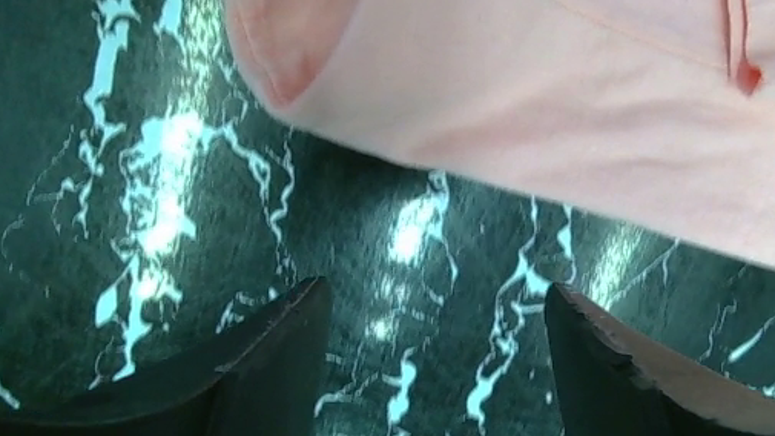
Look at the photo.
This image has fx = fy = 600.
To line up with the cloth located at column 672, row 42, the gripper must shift right.
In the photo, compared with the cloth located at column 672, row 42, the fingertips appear lower.
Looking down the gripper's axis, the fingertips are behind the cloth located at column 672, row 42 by 0.104m.
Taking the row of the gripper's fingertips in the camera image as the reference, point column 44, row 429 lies below it.
